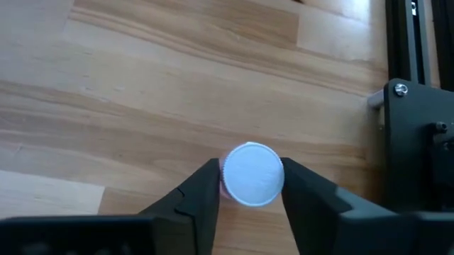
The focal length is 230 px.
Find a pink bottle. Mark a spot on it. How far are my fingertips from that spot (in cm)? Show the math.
Where the fingertips would meet: at (254, 168), depth ~ 10.9 cm
Pink bottle: at (252, 174), depth ~ 9.5 cm
Ahead = object depth - fingertip depth = 9.5 - 10.9 = -1.4 cm
Right of the fingertips ~ -0.2 cm
Down from the fingertips ~ 0.0 cm
Straight-line distance = sqrt(ahead**2 + right**2 + down**2) = sqrt((-1.4)**2 + (-0.2)**2 + 0.0**2) = 1.4 cm
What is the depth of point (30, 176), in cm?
13.4
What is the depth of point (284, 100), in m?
0.184
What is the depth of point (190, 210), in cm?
6.1
